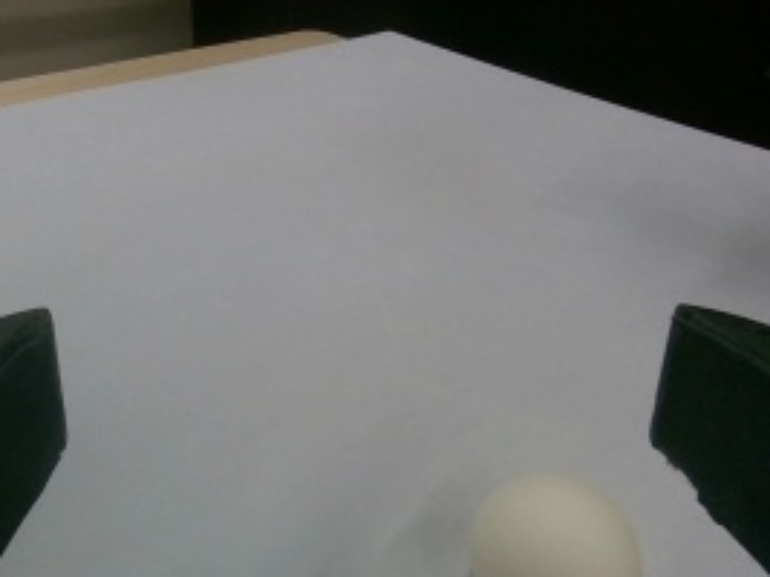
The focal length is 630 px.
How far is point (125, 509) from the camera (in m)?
0.180
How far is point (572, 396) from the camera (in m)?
0.236
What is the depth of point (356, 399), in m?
0.224
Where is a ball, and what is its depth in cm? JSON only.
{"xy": [555, 552], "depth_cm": 15.9}
